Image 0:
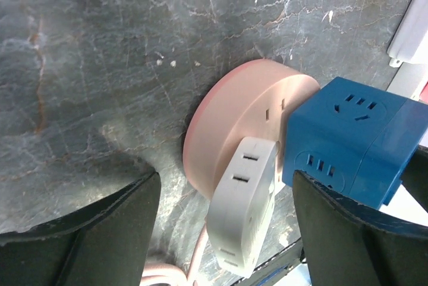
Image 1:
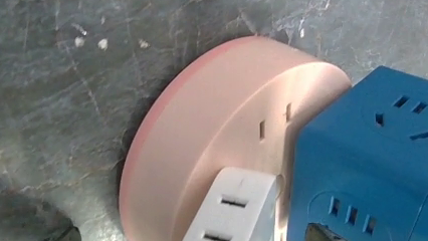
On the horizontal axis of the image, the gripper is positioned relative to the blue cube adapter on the left.
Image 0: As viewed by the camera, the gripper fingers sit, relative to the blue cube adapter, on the left.
